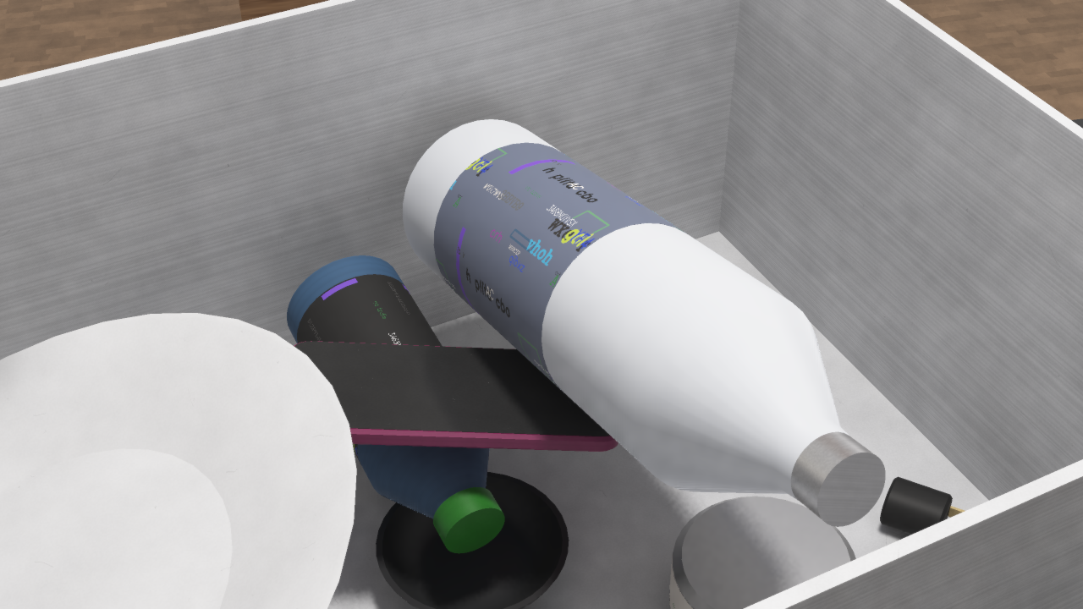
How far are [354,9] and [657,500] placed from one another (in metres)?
0.285

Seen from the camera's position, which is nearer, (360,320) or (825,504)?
(825,504)

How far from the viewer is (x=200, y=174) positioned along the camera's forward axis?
0.732m

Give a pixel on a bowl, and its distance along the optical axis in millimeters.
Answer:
(482, 570), 723 millimeters

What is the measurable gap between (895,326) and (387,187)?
276mm

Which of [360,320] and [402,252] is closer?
[360,320]

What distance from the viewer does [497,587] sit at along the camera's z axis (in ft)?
2.347

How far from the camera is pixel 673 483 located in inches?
23.53

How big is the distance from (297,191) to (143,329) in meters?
0.193

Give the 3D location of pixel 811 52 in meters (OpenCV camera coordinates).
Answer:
(0.140, -0.131, 0.783)

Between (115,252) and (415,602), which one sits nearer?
(415,602)

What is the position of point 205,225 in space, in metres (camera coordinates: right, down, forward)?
(-0.167, -0.039, 0.751)

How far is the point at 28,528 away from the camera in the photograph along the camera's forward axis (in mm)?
552

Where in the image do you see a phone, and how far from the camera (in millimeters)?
(452, 398), 680 millimeters

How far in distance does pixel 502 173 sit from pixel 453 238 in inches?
1.51

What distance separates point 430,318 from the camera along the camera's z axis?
2.825 feet

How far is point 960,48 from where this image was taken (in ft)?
2.232

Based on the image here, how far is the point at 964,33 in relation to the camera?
278.1 centimetres

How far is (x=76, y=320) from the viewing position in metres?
0.748
